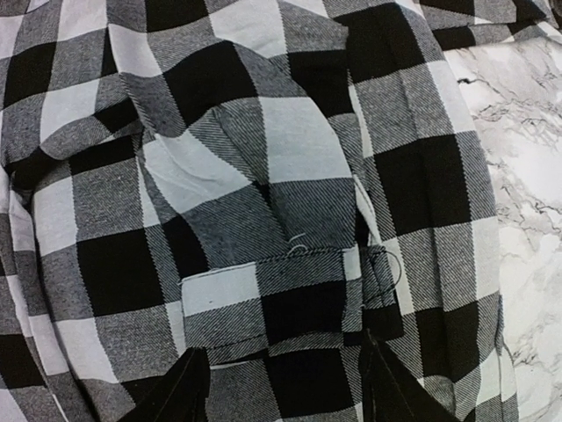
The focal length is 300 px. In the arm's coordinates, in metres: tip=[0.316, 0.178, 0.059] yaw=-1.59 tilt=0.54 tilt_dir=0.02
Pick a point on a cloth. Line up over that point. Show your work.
Cloth: pixel (248, 180)
Spot straight below the gripper: (278, 330)
Offset right in the image ≈ -0.011 m
Offset up in the image ≈ 0.066 m
Image right, in the arm's axes = (cos(yaw), sin(yaw)) = (cos(-1.59), sin(-1.59)) = (-0.019, -1.000)
Image up, in the arm's axes = (-sin(yaw), cos(yaw)) = (1.000, -0.019)
Move = offset right × image right + offset up × image up = -0.011 × (-0.019, -1.000) + 0.066 × (1.000, -0.019) = (0.066, 0.010) m
Target = tip + move = (0.316, 0.178) + (0.066, 0.010) = (0.382, 0.188) m
Length of the move = √(0.066² + 0.010²) = 0.067 m
Lined up before moving (within 0.02 m)? 0.067 ≥ 0.02, so no
